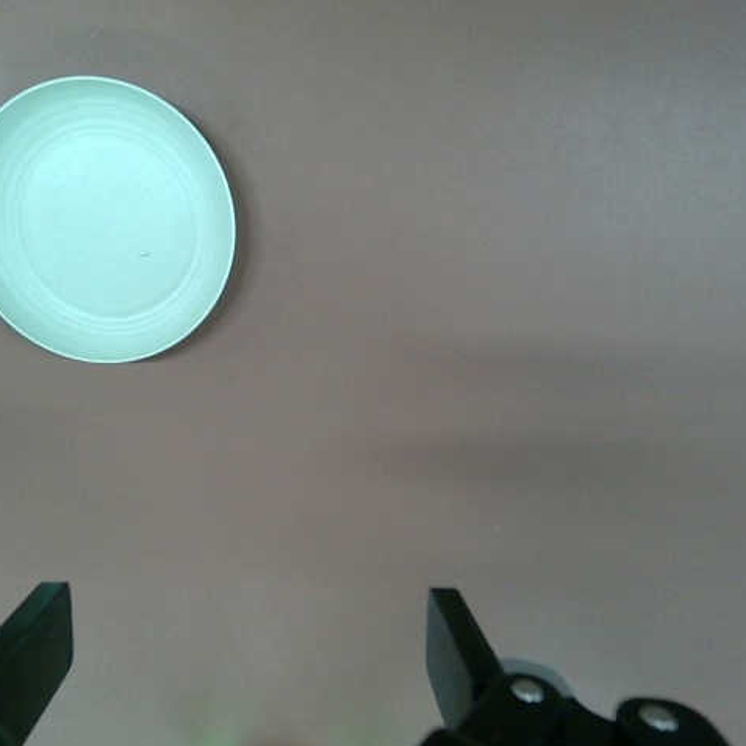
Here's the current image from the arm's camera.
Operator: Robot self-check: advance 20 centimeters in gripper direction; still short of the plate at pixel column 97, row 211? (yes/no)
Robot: Yes
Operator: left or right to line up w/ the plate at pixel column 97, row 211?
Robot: Pretty sure it's left.
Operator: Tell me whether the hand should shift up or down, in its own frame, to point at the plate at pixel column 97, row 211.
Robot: Move up.
